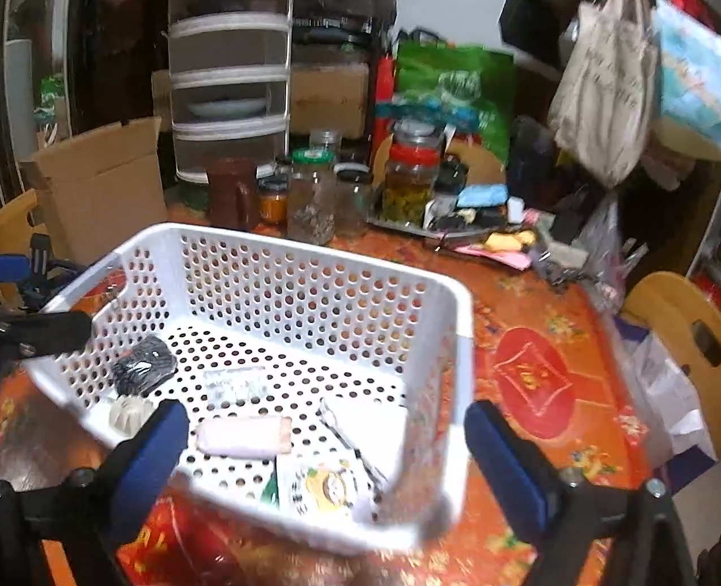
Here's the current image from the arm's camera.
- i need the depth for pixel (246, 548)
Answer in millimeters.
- Roughly 209 mm.
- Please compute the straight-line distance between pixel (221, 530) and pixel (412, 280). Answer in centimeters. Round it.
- They're about 27 cm apart.
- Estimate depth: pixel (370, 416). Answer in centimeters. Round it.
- Looks like 30 cm.
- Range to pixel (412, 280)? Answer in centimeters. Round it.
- Its depth is about 30 cm.
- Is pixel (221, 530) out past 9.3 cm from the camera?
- yep
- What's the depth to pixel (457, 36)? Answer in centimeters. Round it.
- Somewhere near 110 cm.
